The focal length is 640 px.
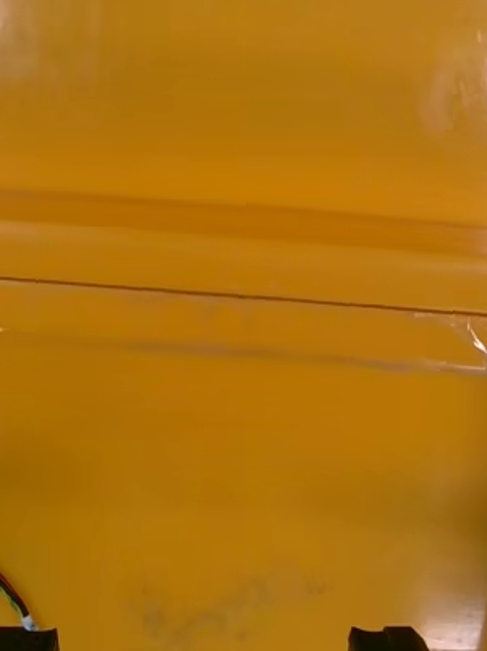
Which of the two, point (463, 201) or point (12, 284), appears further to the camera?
point (463, 201)

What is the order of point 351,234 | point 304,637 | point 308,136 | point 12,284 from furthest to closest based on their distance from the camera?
point 304,637, point 308,136, point 351,234, point 12,284

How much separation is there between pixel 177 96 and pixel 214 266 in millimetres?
82

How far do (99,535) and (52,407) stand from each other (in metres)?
0.056

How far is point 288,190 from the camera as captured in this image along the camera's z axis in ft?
0.738

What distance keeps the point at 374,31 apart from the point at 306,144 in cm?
4.2

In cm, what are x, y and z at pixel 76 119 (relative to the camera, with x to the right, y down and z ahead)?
(-5.7, -7.1, 21.6)

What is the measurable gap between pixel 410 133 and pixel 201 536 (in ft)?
0.556

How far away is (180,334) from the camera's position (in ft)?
0.552

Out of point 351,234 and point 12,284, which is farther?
point 351,234

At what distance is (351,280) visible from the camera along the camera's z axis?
0.548ft

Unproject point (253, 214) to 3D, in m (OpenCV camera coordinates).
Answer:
(0.003, -0.038, 0.219)

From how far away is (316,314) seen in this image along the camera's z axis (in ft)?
0.553

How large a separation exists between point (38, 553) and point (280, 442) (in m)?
0.108

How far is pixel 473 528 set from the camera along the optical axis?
257mm

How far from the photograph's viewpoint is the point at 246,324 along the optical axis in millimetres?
168

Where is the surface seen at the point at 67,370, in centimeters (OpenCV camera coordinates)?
(-6.6, 1.7, 23.5)

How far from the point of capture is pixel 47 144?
21.8cm

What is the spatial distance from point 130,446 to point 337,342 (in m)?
0.108

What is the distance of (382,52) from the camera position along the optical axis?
0.216 meters

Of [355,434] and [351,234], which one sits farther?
[355,434]

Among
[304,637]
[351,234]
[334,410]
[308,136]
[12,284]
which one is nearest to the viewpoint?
[12,284]

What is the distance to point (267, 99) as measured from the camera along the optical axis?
0.715 feet
